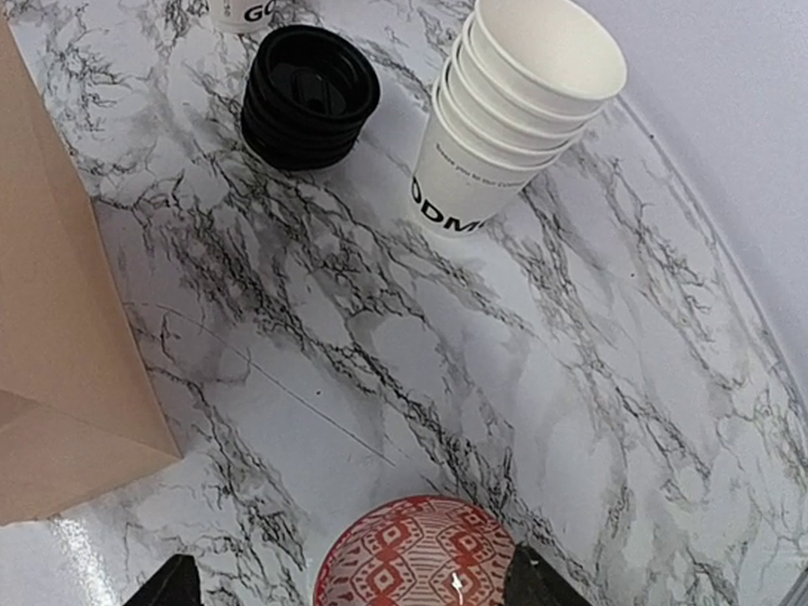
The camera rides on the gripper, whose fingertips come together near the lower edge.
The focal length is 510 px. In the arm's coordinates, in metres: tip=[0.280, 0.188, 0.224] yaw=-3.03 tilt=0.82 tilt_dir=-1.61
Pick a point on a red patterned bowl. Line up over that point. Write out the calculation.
Red patterned bowl: pixel (408, 593)
Where the gripper would land: (296, 529)
Gap right in the picture ~ 0.067 m
Gap up in the picture ~ -0.042 m
Picture right, in the arm's axes = (cos(yaw), sin(yaw)) = (cos(-3.03), sin(-3.03)) = (-0.994, -0.111)
Picture up, in the arm's axes = (-sin(yaw), cos(yaw)) = (0.111, -0.994)
Move = gap right * picture right + gap up * picture up = 0.067 * (-0.994, -0.111) + (-0.042) * (0.111, -0.994) = (-0.071, 0.034) m
New position = tip + move = (0.280, 0.188) + (-0.071, 0.034) = (0.209, 0.222) m
Length of the move = sqrt((-0.071)**2 + 0.034**2) = 0.079 m
Lined up to begin with (within 0.02 m)? 0.079 >= 0.02, so no
